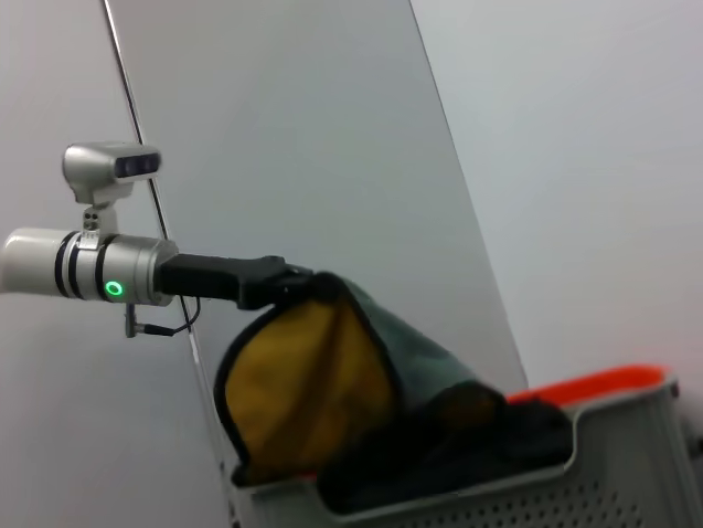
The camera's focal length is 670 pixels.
<question>point column 663, row 146 or the storage box at column 617, row 462 nearer to camera</question>
<answer>the storage box at column 617, row 462</answer>
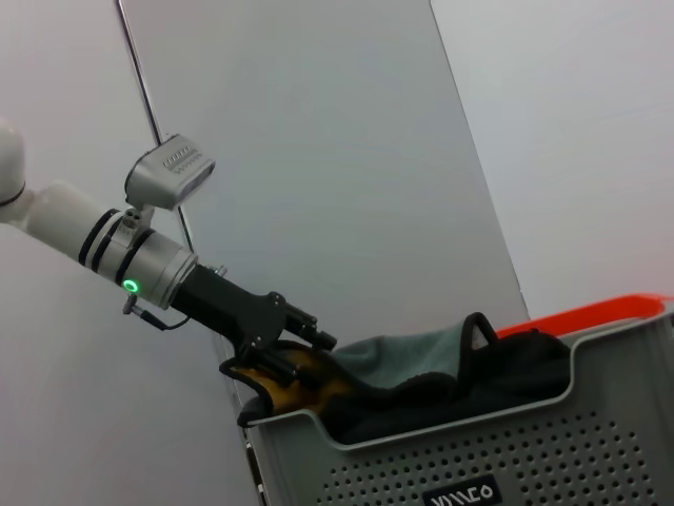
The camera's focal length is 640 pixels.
<question>point column 104, row 419 or the storage box at column 504, row 453 nearer to camera</question>
<answer>the storage box at column 504, row 453</answer>
